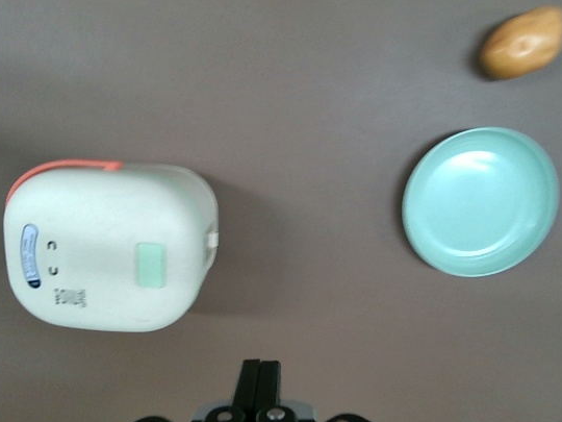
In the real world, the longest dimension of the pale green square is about 4.3 centimetres.
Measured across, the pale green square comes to 2.8 centimetres.
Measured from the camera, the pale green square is 38.1 centimetres away.
